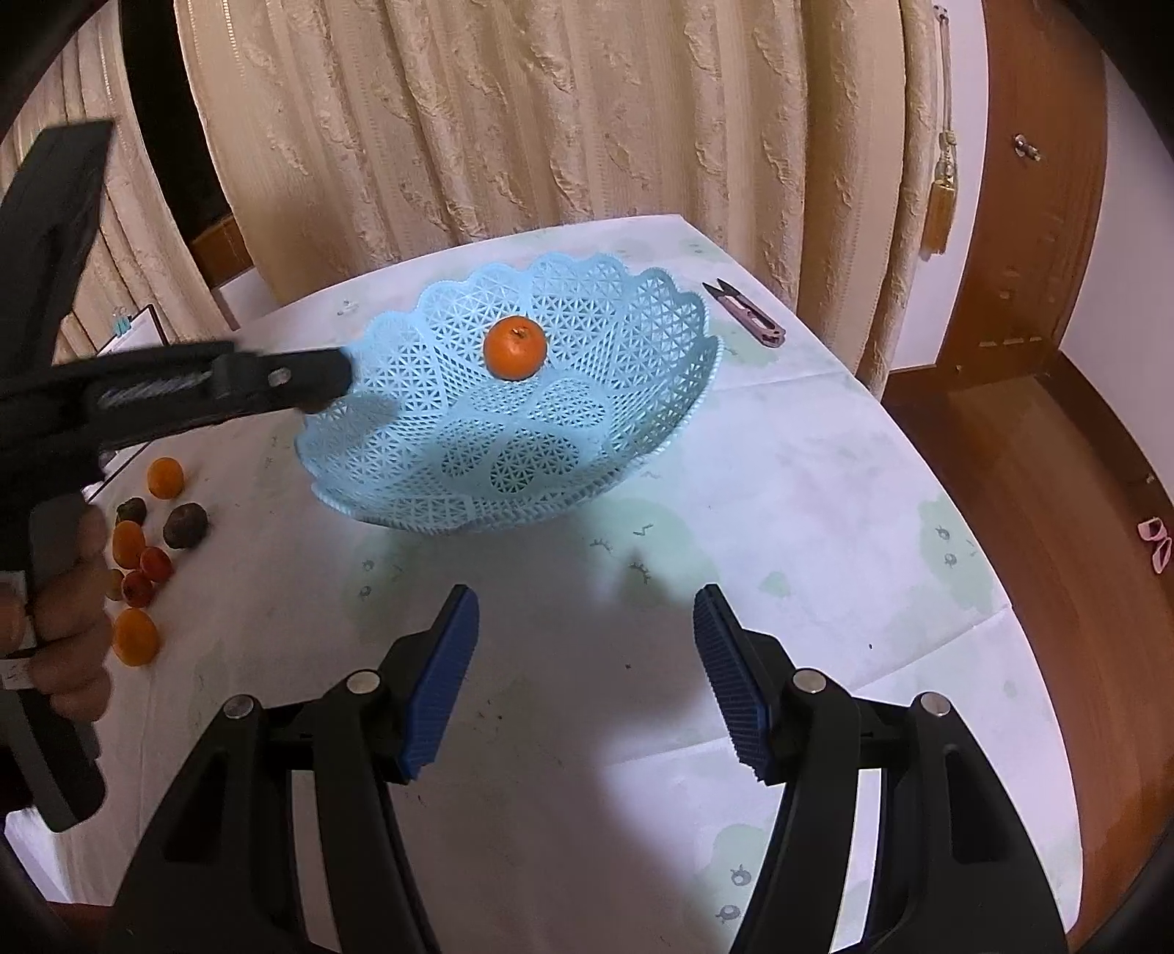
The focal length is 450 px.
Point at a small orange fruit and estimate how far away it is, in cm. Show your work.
Pixel: (515, 343)
Endpoints: (483, 348), (547, 348)
Apparent size = 547 - 483 = 64 px
Physical size ≈ 3.8 cm
Distance from the camera = focal length * physical size / apparent size = 450 * 3.8 / 64 = 26.7 cm
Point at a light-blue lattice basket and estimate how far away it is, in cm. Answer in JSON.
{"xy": [434, 445], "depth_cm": 24.7}
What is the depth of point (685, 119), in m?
0.507
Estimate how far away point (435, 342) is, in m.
0.276
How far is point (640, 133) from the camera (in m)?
0.560
